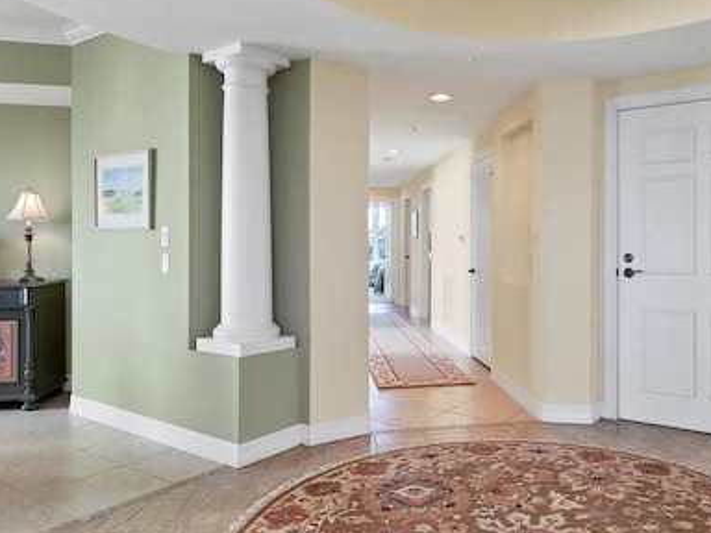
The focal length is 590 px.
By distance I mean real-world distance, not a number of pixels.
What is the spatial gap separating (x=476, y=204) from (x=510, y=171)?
0.94 meters

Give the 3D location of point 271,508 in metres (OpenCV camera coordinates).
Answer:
(-0.36, 1.08, 2.77)

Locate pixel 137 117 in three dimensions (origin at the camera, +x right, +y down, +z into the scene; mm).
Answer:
(-1328, -934, 3877)

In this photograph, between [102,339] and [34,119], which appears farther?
[34,119]

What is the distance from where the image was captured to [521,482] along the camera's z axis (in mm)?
2868

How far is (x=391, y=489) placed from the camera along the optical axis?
9.45 feet

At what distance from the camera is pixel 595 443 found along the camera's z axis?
339 cm

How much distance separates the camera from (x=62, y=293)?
4.96 m

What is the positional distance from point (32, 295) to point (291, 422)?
88.6 inches

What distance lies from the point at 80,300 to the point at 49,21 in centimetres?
190

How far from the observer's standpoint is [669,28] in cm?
276

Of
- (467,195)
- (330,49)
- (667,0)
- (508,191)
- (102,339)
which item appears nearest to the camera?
(667,0)

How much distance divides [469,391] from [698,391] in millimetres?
1794

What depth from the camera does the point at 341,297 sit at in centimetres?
371

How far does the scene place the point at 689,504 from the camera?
2522 mm

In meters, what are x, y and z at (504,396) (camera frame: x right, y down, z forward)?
(1.19, 1.03, 4.57)

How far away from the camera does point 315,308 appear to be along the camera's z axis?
363 centimetres

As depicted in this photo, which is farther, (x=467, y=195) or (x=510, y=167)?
(x=467, y=195)

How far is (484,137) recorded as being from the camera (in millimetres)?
5609

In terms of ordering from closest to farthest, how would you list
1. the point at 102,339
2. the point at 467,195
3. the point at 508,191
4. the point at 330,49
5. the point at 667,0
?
the point at 667,0 → the point at 330,49 → the point at 102,339 → the point at 508,191 → the point at 467,195

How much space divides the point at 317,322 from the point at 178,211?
1.04 metres

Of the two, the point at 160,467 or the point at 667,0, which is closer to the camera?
the point at 667,0

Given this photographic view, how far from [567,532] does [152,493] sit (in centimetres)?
195
